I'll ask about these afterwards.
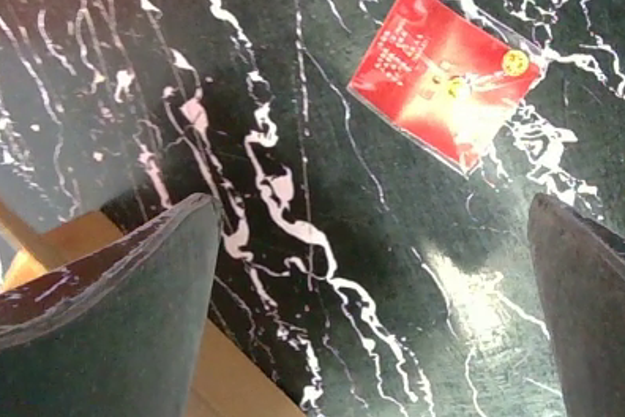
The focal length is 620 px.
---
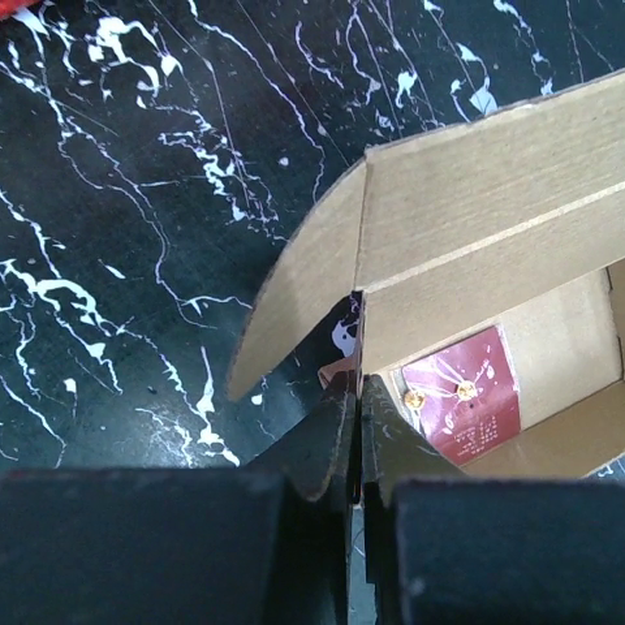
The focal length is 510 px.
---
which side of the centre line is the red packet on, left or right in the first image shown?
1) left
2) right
2)
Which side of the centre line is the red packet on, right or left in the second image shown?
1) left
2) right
2)
